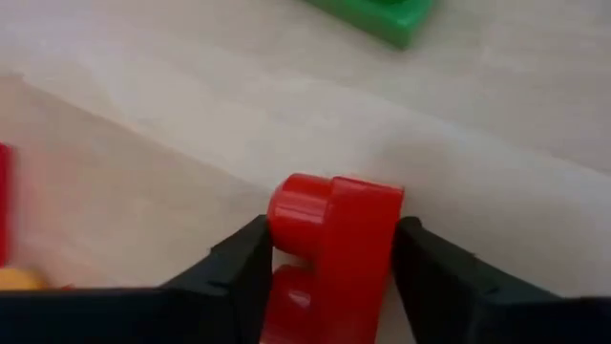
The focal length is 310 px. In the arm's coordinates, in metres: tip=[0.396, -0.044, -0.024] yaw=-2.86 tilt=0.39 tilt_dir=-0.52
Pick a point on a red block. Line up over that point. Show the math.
Red block: at (328, 250)
Spot straight below the gripper: (336, 225)
Offset right in the image ≈ 0.003 m
Offset up in the image ≈ 0.000 m
Image right, in the arm's axes = (cos(yaw), sin(yaw)) = (cos(-2.86), sin(-2.86)) = (-0.961, -0.278)
Image up, in the arm's axes = (-sin(yaw), cos(yaw)) = (0.278, -0.961)
Move = offset right * image right + offset up * image up = 0.003 * (-0.961, -0.278) + 0.000 * (0.278, -0.961) = (-0.003, -0.001) m
New position = tip + move = (0.396, -0.044) + (-0.003, -0.001) = (0.393, -0.045) m
Distance to move = sqrt((-0.003)^2 + (-0.001)^2) = 0.003 m
Already lined up (within 0.02 m)? 0.003 < 0.02, so yes
